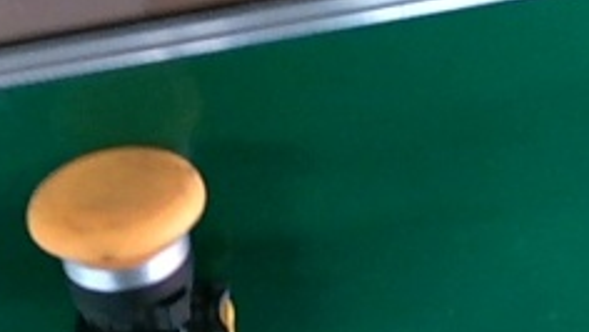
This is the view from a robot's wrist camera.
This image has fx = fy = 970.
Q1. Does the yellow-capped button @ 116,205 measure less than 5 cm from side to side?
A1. Yes.

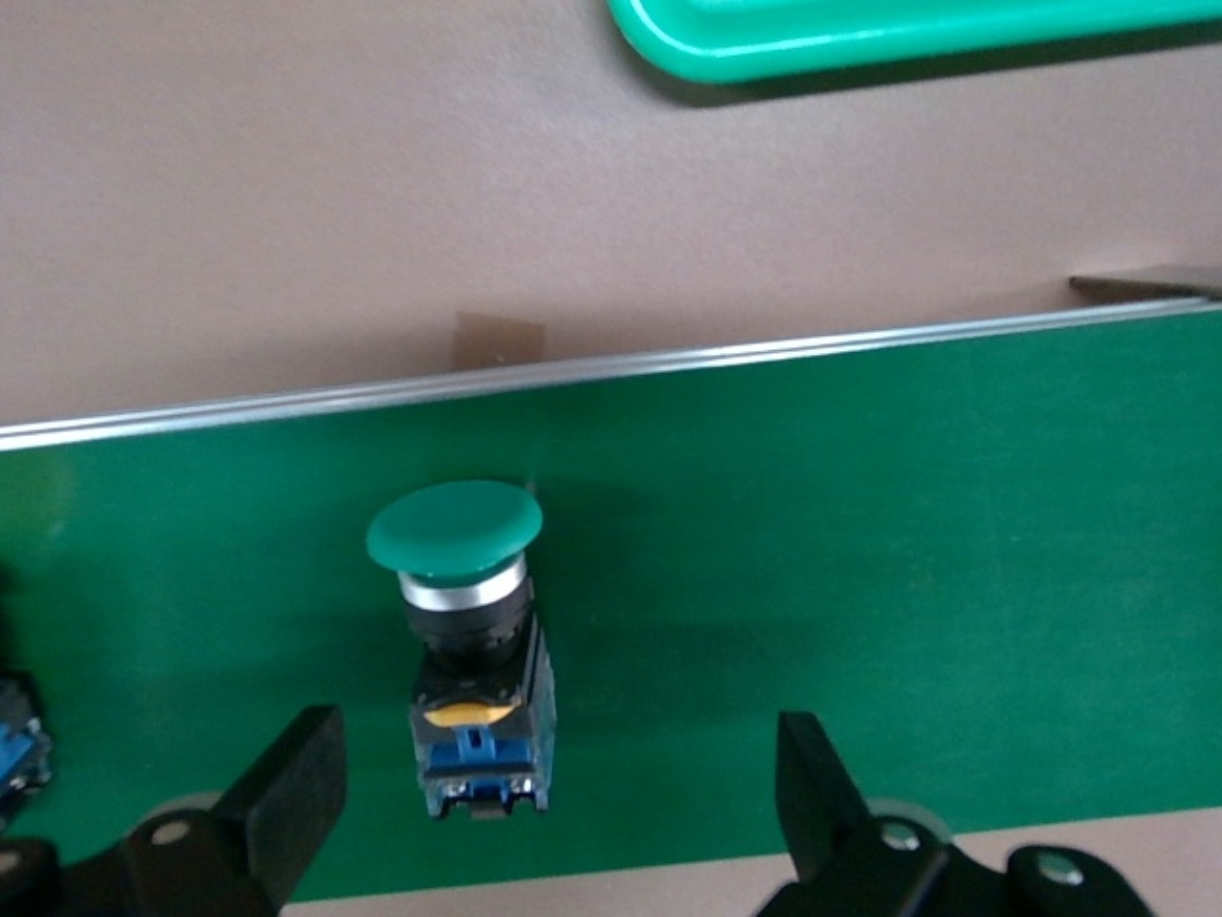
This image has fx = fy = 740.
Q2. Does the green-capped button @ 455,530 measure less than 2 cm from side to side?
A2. No.

